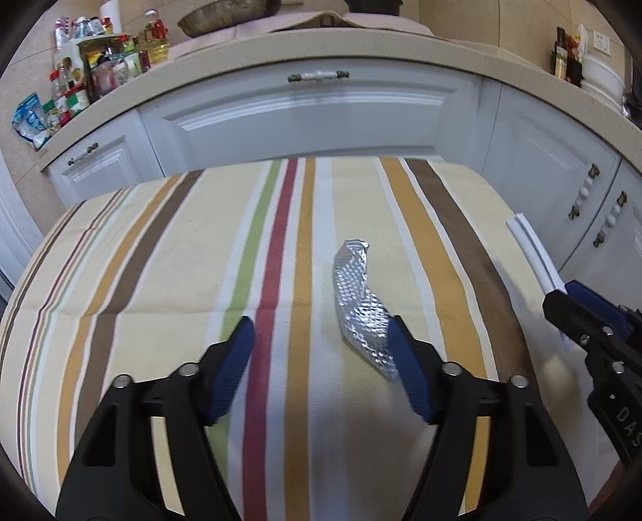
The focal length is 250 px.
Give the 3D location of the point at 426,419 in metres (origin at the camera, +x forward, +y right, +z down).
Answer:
(0.062, 0.033, 0.051)

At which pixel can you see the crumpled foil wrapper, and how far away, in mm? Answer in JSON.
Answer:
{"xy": [358, 308], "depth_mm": 127}

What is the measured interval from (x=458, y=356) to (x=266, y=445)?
112mm

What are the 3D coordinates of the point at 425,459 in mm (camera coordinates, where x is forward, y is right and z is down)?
(81, 49, 96)

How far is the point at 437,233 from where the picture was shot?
0.182 metres

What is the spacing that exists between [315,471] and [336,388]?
0.148 feet

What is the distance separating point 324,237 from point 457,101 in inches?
21.78

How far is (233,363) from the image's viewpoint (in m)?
0.087

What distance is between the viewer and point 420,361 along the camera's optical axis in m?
0.079

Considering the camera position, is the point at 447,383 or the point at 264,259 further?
the point at 264,259

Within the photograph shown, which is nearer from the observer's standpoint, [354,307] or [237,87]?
[354,307]

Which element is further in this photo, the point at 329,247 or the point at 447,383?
the point at 329,247

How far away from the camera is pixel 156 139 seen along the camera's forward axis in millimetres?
412

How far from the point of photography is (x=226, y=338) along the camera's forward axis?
0.132m

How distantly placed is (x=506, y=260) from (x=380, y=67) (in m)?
0.450

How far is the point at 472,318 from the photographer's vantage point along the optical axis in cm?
13.0

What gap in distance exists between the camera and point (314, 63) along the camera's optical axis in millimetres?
364

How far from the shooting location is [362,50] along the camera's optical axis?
342mm
